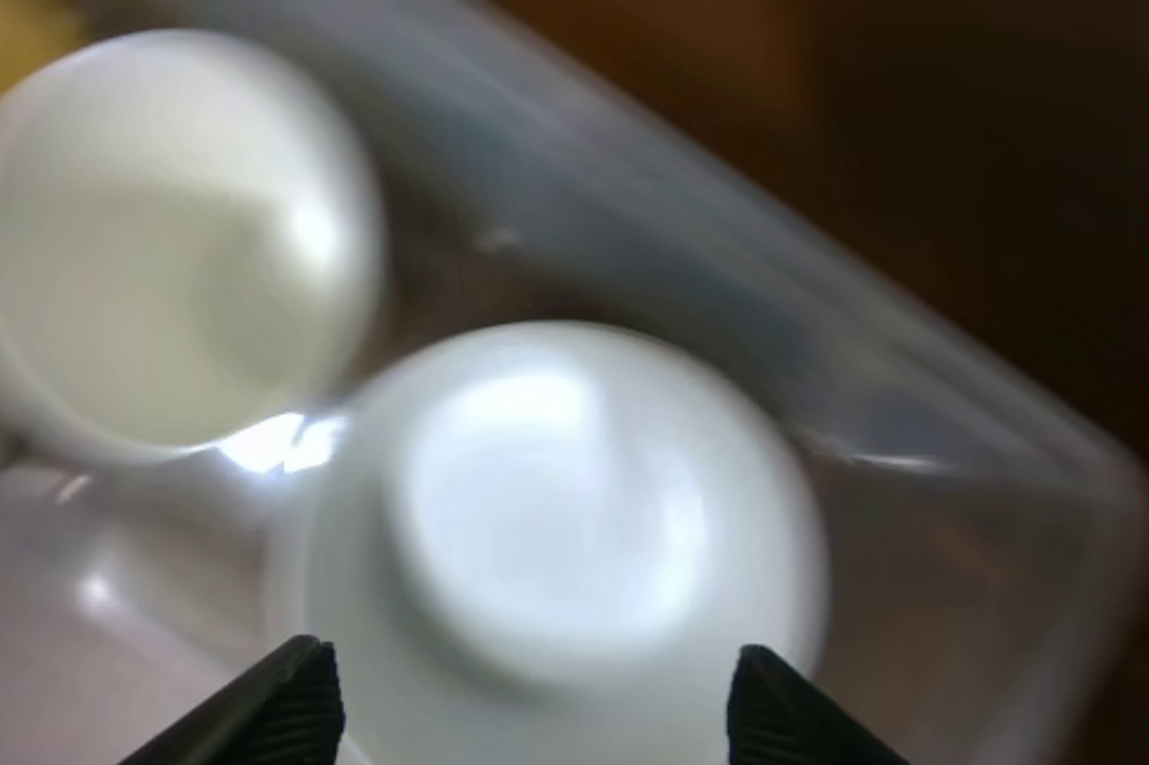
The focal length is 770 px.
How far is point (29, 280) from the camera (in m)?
0.140
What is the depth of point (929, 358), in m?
0.242
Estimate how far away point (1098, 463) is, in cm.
24.8
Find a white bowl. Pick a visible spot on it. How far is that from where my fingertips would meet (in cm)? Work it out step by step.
Where the fingertips would meet: at (522, 705), depth ≈ 9.5 cm
White bowl: at (212, 138), depth ≈ 14.6 cm
Ahead = object depth - fingertip depth = 14.6 - 9.5 = 5.1 cm
Right of the fingertips ≈ -5.9 cm
Down from the fingertips ≈ -8.9 cm
Straight-line distance = √(ahead² + right² + down²) = √(5.1² + (-5.9)² + (-8.9)²) = 11.8 cm
